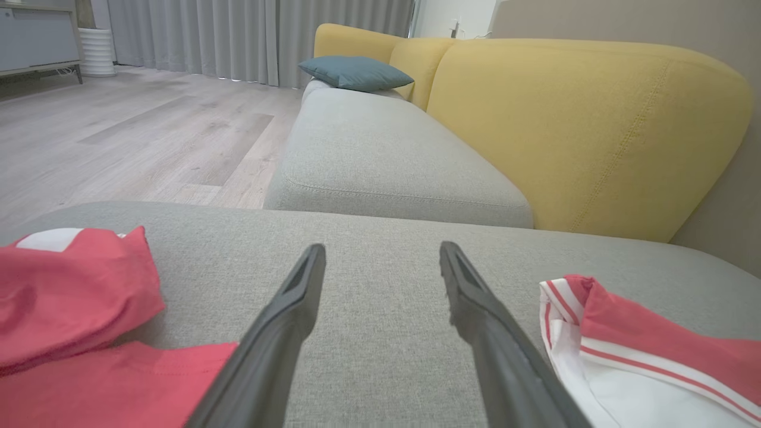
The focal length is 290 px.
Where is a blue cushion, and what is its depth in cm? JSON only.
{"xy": [358, 73], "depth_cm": 147.6}
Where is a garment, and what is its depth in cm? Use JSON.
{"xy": [651, 375], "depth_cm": 18.6}
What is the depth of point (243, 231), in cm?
30.7
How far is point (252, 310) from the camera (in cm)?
21.4
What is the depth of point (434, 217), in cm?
55.8
